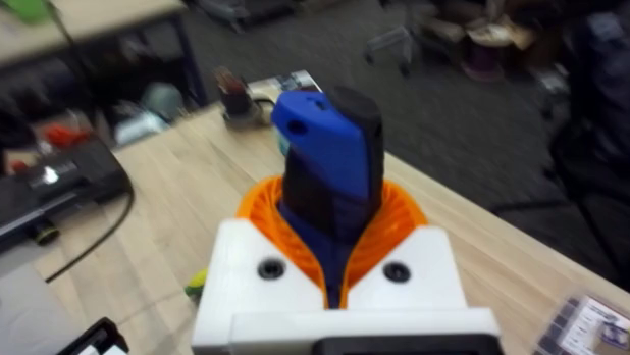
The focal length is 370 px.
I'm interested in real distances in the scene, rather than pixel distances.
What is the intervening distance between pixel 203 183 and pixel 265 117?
0.806 ft

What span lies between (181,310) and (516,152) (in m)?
2.055

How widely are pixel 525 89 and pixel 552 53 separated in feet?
0.922

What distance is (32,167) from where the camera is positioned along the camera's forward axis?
78.2 cm

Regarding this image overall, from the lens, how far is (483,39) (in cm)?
249.6

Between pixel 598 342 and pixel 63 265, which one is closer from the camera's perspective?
pixel 598 342

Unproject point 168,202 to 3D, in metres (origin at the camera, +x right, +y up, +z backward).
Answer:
(-0.296, -0.050, -0.762)

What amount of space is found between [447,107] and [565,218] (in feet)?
3.440

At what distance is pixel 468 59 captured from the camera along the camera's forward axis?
9.167 feet

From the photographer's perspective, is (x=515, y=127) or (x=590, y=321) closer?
(x=590, y=321)

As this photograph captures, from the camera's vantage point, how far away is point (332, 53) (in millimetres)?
3217

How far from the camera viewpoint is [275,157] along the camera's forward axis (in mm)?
854

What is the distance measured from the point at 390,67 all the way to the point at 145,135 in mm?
2374

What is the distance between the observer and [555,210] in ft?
5.770

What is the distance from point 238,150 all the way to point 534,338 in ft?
2.209

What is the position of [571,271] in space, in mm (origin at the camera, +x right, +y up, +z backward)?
(413, -152, -595)

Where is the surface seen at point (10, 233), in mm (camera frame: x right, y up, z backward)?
(-535, -98, -667)

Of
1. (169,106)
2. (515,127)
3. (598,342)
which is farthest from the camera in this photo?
(515,127)

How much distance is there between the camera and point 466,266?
616mm

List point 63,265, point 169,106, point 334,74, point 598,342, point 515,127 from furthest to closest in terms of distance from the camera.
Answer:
1. point 334,74
2. point 515,127
3. point 169,106
4. point 63,265
5. point 598,342

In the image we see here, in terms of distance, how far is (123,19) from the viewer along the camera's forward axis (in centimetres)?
190.1

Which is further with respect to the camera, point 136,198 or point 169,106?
point 169,106

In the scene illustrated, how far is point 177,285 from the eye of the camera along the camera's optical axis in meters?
0.615
